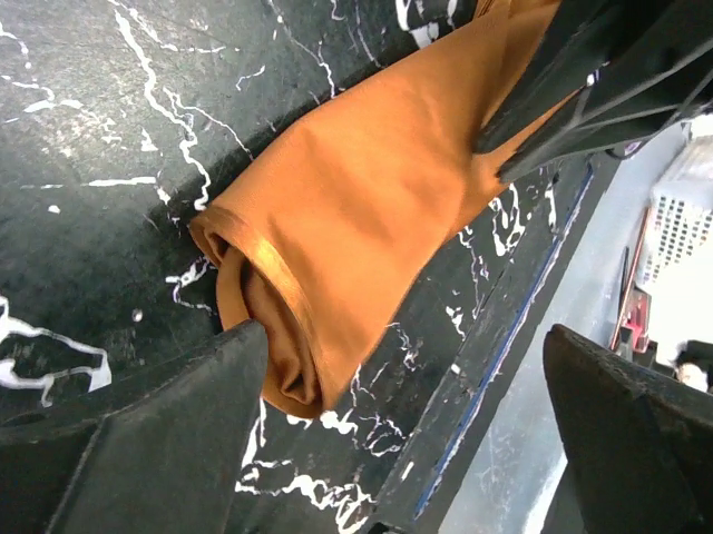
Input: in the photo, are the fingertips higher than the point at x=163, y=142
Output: No.
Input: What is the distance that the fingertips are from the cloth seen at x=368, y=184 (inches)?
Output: Close to 2.4 in.
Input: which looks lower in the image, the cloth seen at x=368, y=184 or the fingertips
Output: In the image, the fingertips appear lower than the cloth seen at x=368, y=184.
